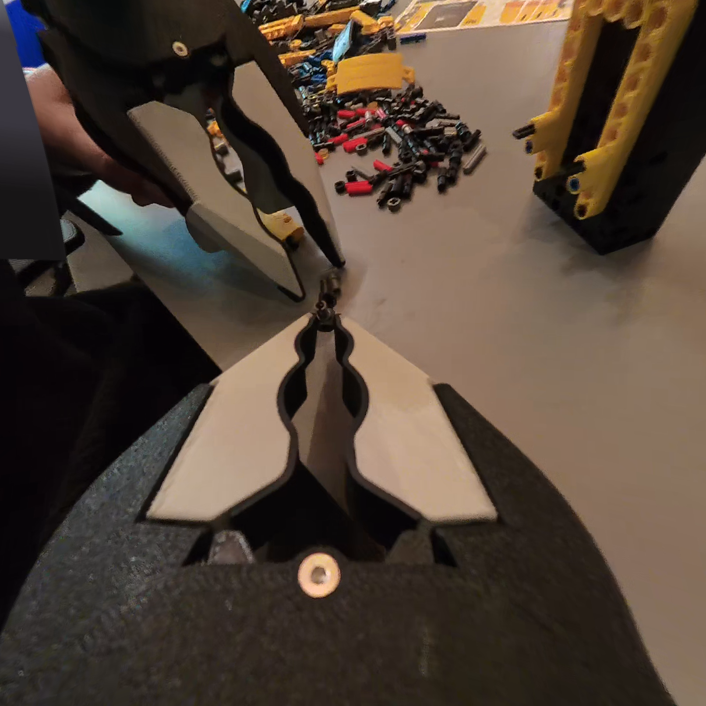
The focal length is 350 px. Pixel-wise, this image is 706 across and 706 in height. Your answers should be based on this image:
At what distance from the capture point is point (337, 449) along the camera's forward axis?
0.15 metres

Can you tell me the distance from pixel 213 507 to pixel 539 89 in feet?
1.03

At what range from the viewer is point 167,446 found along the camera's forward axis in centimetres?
7.5

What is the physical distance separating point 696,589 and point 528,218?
160mm

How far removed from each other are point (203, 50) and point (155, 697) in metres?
0.21

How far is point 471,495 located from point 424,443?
1.4 cm

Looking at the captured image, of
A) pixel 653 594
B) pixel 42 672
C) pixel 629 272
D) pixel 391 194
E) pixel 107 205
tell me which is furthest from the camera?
pixel 107 205

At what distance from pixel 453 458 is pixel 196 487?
5.3 cm

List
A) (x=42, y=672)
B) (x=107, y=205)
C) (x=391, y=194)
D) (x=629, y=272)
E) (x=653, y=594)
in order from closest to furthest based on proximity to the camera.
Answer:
1. (x=42, y=672)
2. (x=653, y=594)
3. (x=629, y=272)
4. (x=391, y=194)
5. (x=107, y=205)

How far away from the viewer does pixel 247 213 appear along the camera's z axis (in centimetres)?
15.7

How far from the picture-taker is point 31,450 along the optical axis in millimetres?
165

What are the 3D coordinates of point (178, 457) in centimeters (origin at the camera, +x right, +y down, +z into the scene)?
(-3.7, 2.2, 7.3)

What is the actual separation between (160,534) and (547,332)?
15.5 cm

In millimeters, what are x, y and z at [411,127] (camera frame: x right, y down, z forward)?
(40, -158, 250)

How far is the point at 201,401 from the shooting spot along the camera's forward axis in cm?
8.8

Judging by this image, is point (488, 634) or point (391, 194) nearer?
point (488, 634)

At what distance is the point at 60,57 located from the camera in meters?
0.12

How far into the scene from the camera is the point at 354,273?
196 millimetres

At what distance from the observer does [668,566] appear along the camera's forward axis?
4.33 inches

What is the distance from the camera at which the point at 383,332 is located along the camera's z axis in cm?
17.2

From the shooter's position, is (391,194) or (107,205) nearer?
(391,194)

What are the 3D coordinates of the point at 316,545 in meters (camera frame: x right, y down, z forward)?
(-0.014, 0.071, 0.131)
